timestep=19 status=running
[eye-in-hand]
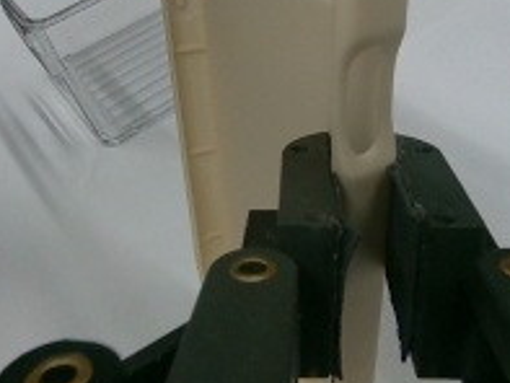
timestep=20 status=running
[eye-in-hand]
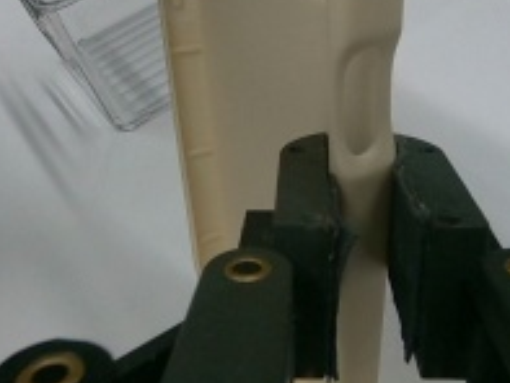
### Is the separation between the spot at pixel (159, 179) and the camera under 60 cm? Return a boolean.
true

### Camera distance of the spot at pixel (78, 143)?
27.9 cm

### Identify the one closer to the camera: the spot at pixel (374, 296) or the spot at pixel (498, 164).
the spot at pixel (374, 296)

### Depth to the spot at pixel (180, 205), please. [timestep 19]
24.5 cm

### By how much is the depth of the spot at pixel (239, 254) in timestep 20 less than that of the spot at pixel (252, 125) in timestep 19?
4.1 cm

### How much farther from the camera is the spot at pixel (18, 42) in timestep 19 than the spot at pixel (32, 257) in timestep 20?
12.5 cm

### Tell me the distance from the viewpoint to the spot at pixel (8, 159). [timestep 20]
28.4 cm

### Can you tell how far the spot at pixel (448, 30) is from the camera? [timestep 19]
28.1 cm

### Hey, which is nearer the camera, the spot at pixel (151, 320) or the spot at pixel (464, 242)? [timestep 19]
the spot at pixel (464, 242)

